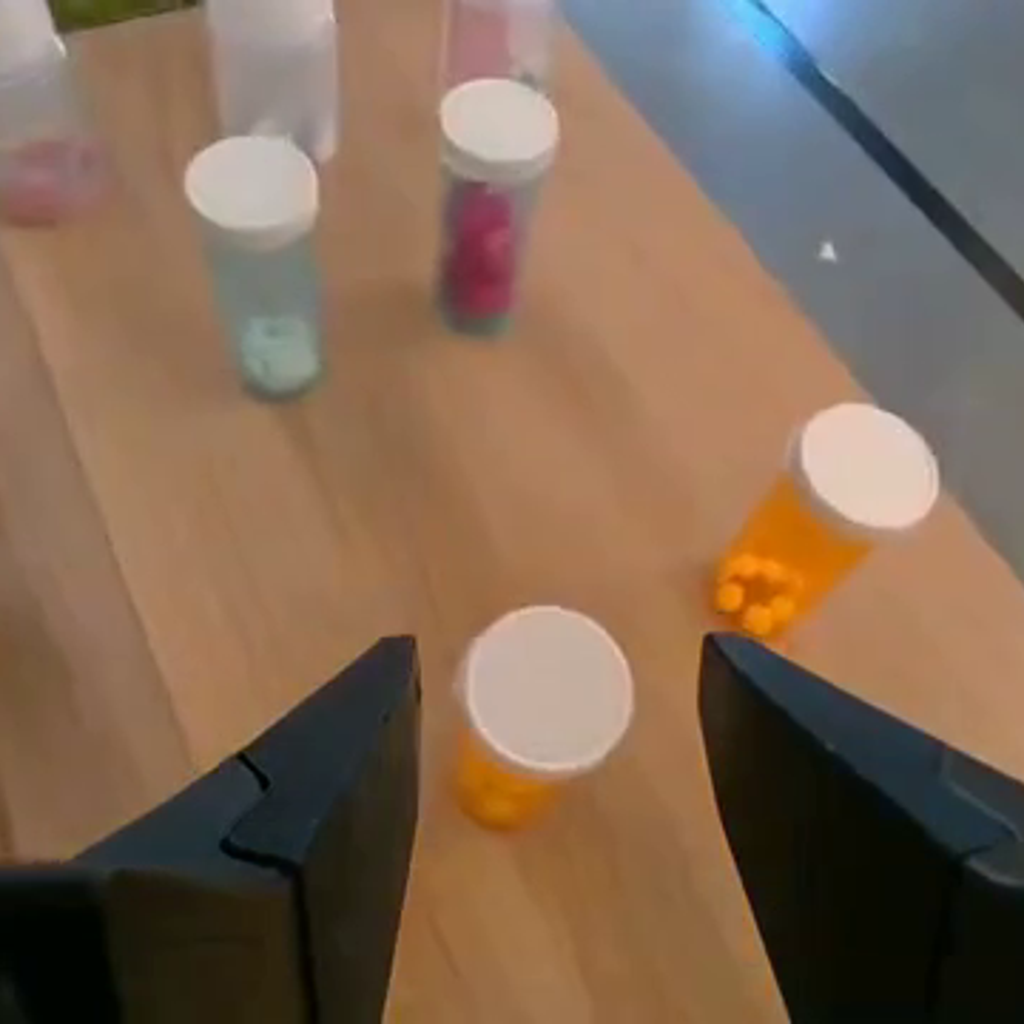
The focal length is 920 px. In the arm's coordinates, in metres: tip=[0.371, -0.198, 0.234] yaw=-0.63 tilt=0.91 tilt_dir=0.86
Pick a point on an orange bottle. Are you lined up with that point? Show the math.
Orange bottle: at (536, 709)
Where the gripper would land if lowered straight down: (540, 744)
Offset right in the image ≈ -0.001 m
Offset up in the image ≈ 0.005 m
Image right, in the arm's axes = (cos(yaw), sin(yaw)) = (cos(-0.63), sin(-0.63)) = (0.808, -0.589)
Image up, in the arm's axes = (-sin(yaw), cos(yaw)) = (0.589, 0.808)
Move = offset right * image right + offset up * image up = -0.001 * (0.808, -0.589) + 0.005 * (0.589, 0.808) = (0.002, 0.005) m
Target = tip + move = (0.371, -0.198) + (0.002, 0.005) = (0.373, -0.193) m
Distance to move = sqrt(0.002^2 + 0.005^2) = 0.005 m
Lined up (within 0.02 m)? 0.005 < 0.02, so yes
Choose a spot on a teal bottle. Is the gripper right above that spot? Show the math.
Teal bottle: at (260, 268)
Where the gripper would land if lowered straight down: (540, 744)
Offset right in the image ≈ -0.055 m
Offset up in the image ≈ 0.099 m
Image right, in the arm's axes = (cos(yaw), sin(yaw)) = (cos(-0.63), sin(-0.63)) = (0.808, -0.589)
Image up, in the arm's axes = (-sin(yaw), cos(yaw)) = (0.589, 0.808)
Move = offset right * image right + offset up * image up = -0.055 * (0.808, -0.589) + 0.099 * (0.589, 0.808) = (0.014, 0.112) m
Target = tip + move = (0.371, -0.198) + (0.014, 0.112) = (0.385, -0.086) m
Distance to move = sqrt(0.014^2 + 0.112^2) = 0.113 m
Lined up (within 0.02 m)? 0.113 >= 0.02, so no
